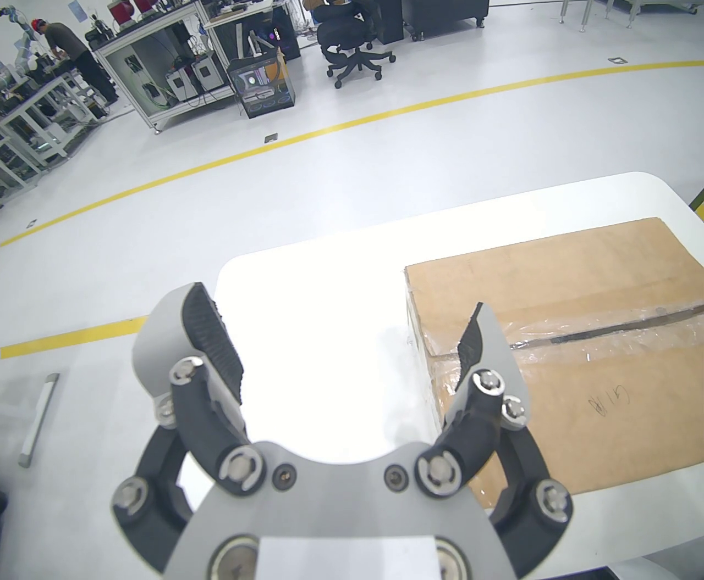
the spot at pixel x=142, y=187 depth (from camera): 2.23 m.
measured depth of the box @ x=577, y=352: 0.23 m.
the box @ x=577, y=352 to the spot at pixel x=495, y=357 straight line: 0.21 m.
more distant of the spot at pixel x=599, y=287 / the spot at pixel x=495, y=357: The spot at pixel x=599, y=287.
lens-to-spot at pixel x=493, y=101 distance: 1.78 m.
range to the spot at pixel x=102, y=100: 3.87 m.
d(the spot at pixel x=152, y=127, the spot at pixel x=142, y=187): 1.11 m.
